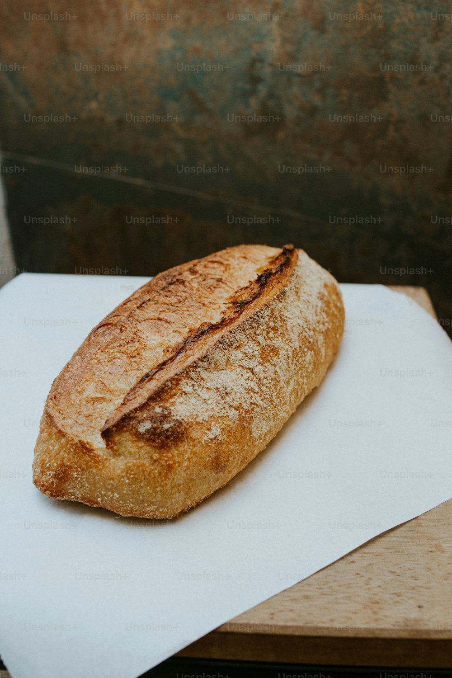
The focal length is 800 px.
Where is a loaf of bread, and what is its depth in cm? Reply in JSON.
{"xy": [188, 380], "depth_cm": 49.7}
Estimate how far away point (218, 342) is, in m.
0.52
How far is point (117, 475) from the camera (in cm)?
47.4
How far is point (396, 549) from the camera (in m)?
0.48
